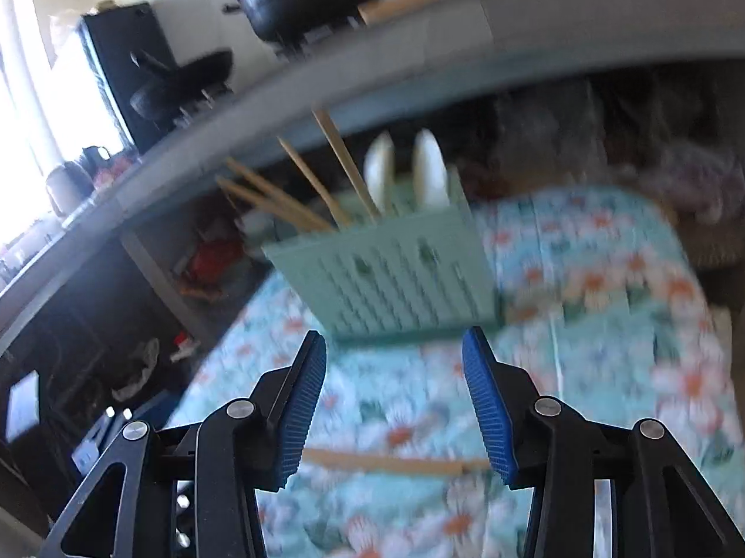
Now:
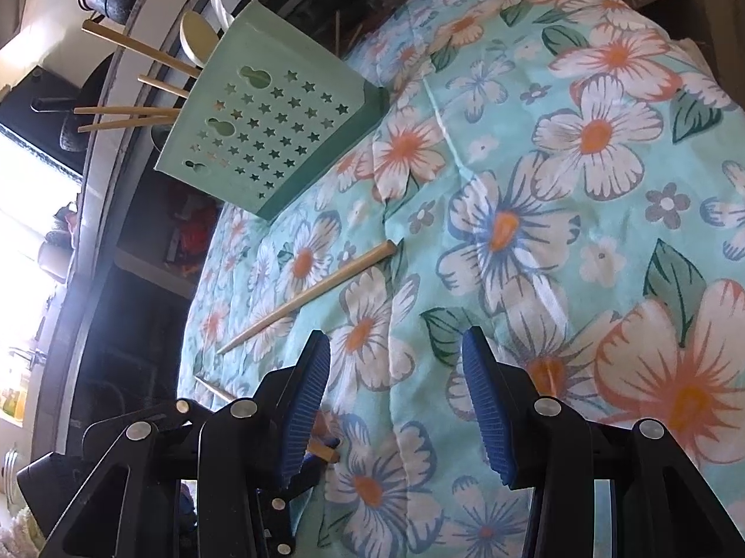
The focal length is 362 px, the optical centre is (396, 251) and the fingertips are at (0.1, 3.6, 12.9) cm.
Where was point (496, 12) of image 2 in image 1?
[623, 284]
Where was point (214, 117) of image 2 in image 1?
[362, 256]
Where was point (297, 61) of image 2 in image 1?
[467, 259]
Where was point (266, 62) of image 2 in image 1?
[445, 248]
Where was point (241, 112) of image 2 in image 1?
[390, 267]
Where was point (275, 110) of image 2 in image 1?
[420, 282]
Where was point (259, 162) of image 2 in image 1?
[372, 309]
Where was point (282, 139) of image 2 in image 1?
[407, 306]
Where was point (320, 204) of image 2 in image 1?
[433, 394]
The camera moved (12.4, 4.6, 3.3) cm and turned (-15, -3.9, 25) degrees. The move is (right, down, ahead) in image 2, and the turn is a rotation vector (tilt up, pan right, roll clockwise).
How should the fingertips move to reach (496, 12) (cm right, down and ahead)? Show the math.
Match in image 1: (623, 284)
Lens distortion: too large to triangulate
Estimated depth ≈ 21.5 cm
Right of the camera ≈ 7.3 cm
Down from the camera ≈ -17.6 cm
From the fingertips = (right, down, depth) - fingertips = (7.3, -17.6, 21.5) - (0.1, 3.6, 12.9) = (7.2, -21.2, 8.6) cm
Would the fingertips close on that exact spot? no
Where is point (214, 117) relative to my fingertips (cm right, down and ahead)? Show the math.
Match in image 1: (362, 256)
Lens distortion: too large to triangulate
Estimated depth ≈ 24.5 cm
Right of the camera ≈ -14.4 cm
Down from the camera ≈ -10.6 cm
From the fingertips = (right, down, depth) - fingertips = (-14.4, -10.6, 24.5) - (0.1, 3.6, 12.9) = (-14.5, -14.2, 11.6) cm
Would the fingertips close on that exact spot? no
